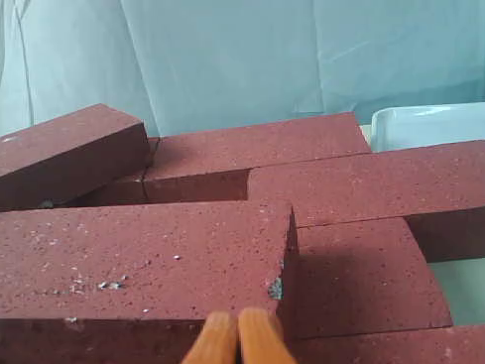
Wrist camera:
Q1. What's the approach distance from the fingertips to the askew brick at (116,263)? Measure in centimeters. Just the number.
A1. 17.2

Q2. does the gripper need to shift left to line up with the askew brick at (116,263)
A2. Yep.

